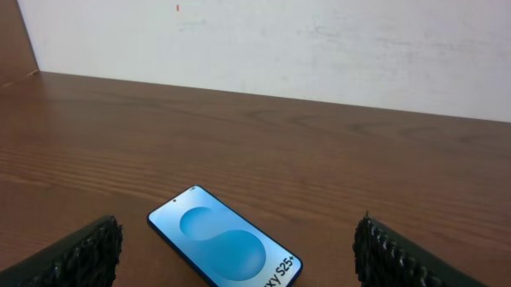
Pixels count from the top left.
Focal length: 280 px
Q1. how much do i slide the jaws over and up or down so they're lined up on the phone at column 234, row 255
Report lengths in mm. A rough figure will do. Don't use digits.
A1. left six millimetres, down one hundred fifty-three millimetres

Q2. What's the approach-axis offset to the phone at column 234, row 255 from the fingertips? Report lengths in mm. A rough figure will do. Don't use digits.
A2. one hundred nineteen millimetres

